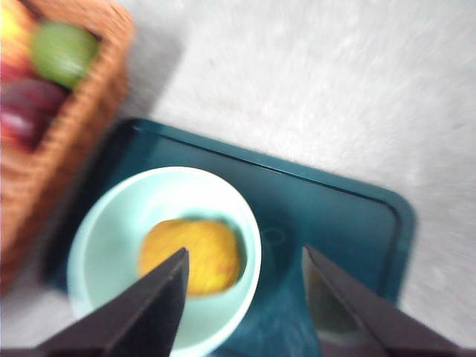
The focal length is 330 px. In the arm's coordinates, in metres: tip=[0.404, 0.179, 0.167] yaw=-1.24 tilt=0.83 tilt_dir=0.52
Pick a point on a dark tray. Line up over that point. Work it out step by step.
Dark tray: pixel (358, 222)
Spot straight below the gripper: (280, 297)
Gap right in the image ≈ 0.061 m
Gap up in the image ≈ 0.053 m
Image right, in the arm's axes = (cos(yaw), sin(yaw)) = (cos(-1.24), sin(-1.24)) = (0.325, -0.946)
Image up, in the arm's axes = (-sin(yaw), cos(yaw)) = (0.946, 0.325)
Move = gap right × image right + gap up × image up = 0.061 × (0.325, -0.946) + 0.053 × (0.946, 0.325) = (0.070, -0.040) m
Goal = tip + move = (0.404, 0.179) + (0.070, -0.040) = (0.474, 0.139) m
Length of the move = √(0.070² + (-0.040)²) = 0.081 m
Lined up to begin with (within 0.02 m)? 0.081 ≥ 0.02, so no
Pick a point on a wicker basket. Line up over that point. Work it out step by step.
Wicker basket: pixel (35, 178)
Spot straight below the gripper: (280, 297)
Gap right in the image ≈ -0.164 m
Gap up in the image ≈ 0.073 m
Image right, in the arm's axes = (cos(yaw), sin(yaw)) = (cos(-1.24), sin(-1.24)) = (0.325, -0.946)
Image up, in the arm's axes = (-sin(yaw), cos(yaw)) = (0.946, 0.325)
Move = gap right × image right + gap up × image up = -0.164 × (0.325, -0.946) + 0.073 × (0.946, 0.325) = (0.016, 0.179) m
Goal = tip + move = (0.404, 0.179) + (0.016, 0.179) = (0.420, 0.358) m
Length of the move = √(0.016² + 0.179²) = 0.180 m
Lined up to begin with (within 0.02 m)? 0.180 ≥ 0.02, so no
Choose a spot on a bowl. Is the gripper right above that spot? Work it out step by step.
Bowl: pixel (154, 196)
Spot straight below the gripper: (280, 297)
Gap right in the image ≈ -0.087 m
Gap up in the image ≈ 0.067 m
Image right, in the arm's axes = (cos(yaw), sin(yaw)) = (cos(-1.24), sin(-1.24)) = (0.325, -0.946)
Image up, in the arm's axes = (-sin(yaw), cos(yaw)) = (0.946, 0.325)
Move = gap right × image right + gap up × image up = -0.087 × (0.325, -0.946) + 0.067 × (0.946, 0.325) = (0.035, 0.104) m
Goal = tip + move = (0.404, 0.179) + (0.035, 0.104) = (0.439, 0.283) m
Length of the move = √(0.035² + 0.104²) = 0.110 m
Lined up (within 0.02 m)? 0.110 ≥ 0.02, so no
